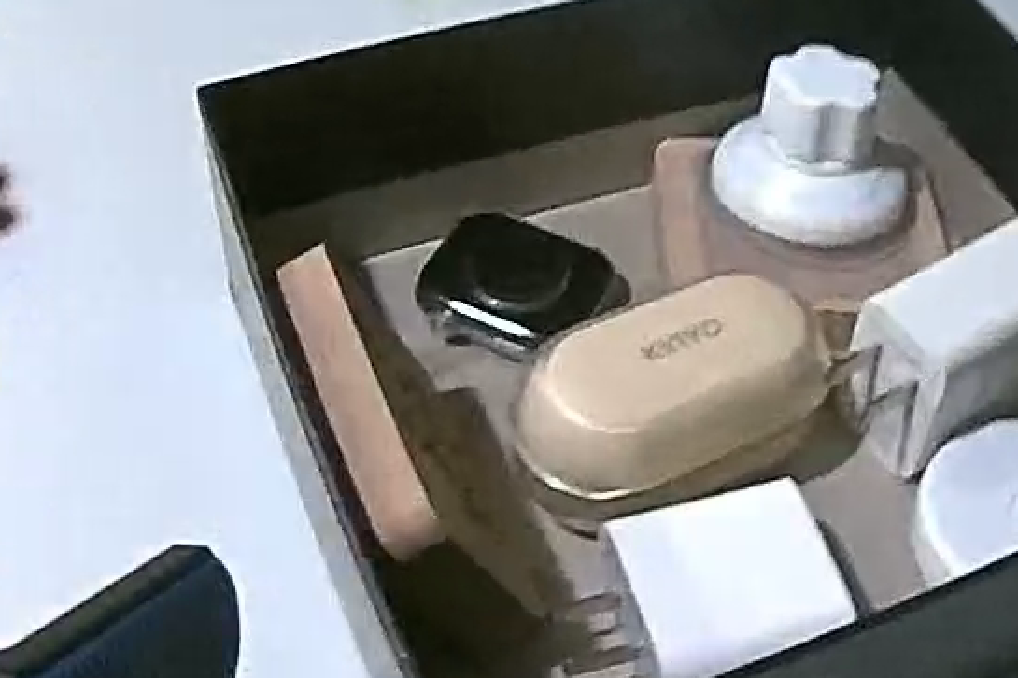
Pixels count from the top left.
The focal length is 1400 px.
1. Give a pixel on the black open box, and its distance along the optical axis in meters.
column 383, row 581, 0.23 meters
2. Point to a beige KINYO case.
column 675, row 396
3. Locate a white puck and estimate the distance from the camera (meters).
column 1011, row 499, 0.30 meters
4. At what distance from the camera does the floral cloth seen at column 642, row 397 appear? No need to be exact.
This photo doesn't show any floral cloth.
5. At which pixel can you see a wooden block, and how far away, in meters?
column 680, row 215, 0.35 meters
